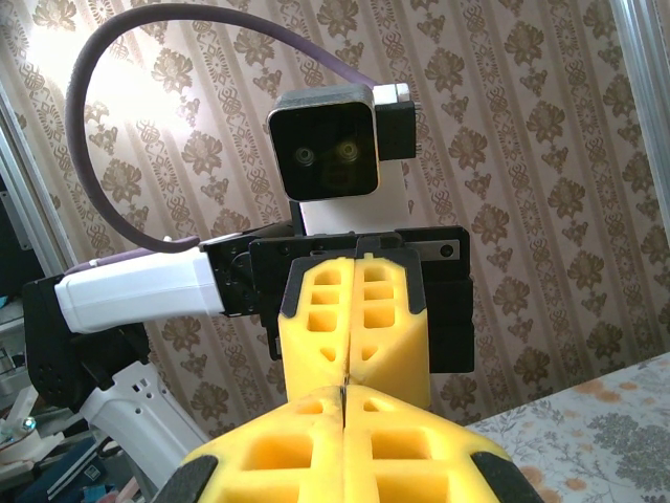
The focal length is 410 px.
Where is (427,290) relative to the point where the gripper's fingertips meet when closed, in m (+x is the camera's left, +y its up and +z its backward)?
(-0.040, 0.018, -0.093)

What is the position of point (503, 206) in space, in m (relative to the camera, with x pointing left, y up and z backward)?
(-0.286, 0.076, -0.706)

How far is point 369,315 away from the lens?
13.5 centimetres

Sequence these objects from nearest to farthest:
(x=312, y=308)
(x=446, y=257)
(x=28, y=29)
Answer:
(x=312, y=308) → (x=446, y=257) → (x=28, y=29)

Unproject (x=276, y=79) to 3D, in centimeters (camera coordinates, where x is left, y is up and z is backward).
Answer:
(9.9, 27.9, -66.1)

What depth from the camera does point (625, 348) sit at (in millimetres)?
746

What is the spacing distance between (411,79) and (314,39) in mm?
171

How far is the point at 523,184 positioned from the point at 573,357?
1.086 ft

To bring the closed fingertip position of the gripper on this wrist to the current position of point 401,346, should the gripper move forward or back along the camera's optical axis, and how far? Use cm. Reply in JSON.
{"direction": "forward", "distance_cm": 2.6}

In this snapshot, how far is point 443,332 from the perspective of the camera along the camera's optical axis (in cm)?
18.7

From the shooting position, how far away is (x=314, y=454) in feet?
0.21

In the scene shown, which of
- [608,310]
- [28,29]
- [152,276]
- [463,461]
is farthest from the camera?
[608,310]

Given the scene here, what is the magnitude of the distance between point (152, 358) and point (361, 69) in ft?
1.98

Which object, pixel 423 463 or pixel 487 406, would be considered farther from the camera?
pixel 487 406

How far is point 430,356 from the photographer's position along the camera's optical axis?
187 mm

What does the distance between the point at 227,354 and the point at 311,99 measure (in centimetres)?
62.3

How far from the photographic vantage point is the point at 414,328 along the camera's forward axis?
0.406 feet

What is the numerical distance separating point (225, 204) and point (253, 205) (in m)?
0.05

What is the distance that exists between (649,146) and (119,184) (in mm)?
902

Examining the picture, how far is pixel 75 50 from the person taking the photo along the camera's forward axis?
0.65m

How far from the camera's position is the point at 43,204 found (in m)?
0.66

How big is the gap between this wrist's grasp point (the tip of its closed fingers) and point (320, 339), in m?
0.03

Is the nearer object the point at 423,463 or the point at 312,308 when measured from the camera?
the point at 423,463

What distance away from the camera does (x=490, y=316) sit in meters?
0.73

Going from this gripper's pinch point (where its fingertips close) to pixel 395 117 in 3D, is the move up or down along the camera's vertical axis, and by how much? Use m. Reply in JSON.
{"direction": "up", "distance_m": 0.090}

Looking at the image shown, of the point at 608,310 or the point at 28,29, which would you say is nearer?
the point at 28,29

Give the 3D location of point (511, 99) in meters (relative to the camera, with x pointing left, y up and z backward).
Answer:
(-0.293, 0.257, -0.687)
